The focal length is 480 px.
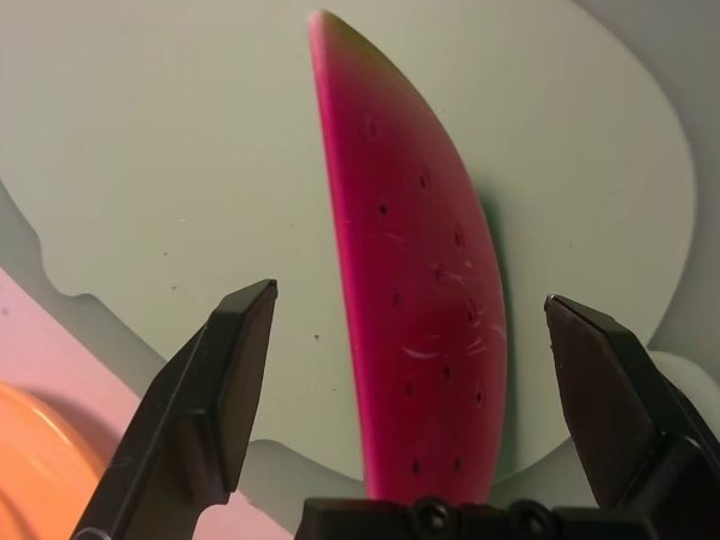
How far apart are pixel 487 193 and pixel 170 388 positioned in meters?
0.11

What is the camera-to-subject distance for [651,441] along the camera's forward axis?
7.5 centimetres

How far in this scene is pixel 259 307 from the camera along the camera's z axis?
0.356ft

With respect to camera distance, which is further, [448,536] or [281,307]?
[281,307]

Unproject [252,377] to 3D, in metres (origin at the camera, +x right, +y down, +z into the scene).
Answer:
(-0.023, 0.023, 0.103)

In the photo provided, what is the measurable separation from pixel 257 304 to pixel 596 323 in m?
0.07

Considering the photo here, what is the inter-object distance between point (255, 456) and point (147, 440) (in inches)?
5.11

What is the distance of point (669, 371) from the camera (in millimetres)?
124

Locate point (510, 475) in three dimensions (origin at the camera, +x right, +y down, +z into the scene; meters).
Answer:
(0.048, 0.065, 0.148)

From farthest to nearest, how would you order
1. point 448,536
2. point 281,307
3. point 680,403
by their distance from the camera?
point 281,307 → point 680,403 → point 448,536

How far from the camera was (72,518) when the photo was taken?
0.21 m

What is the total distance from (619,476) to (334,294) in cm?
10.7

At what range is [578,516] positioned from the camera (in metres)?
0.06

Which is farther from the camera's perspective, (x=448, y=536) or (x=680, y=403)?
(x=680, y=403)

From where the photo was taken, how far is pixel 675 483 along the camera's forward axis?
0.07m

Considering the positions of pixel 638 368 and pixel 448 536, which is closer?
pixel 448 536

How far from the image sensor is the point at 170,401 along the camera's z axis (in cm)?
8.0

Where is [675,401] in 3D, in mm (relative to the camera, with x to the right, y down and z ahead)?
(54, 23, 79)

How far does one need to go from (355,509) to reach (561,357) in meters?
0.07

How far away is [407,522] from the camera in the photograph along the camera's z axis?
0.06 m

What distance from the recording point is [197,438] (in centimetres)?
8.0

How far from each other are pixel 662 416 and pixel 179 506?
8.1cm

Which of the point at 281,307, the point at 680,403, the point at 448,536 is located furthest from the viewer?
the point at 281,307
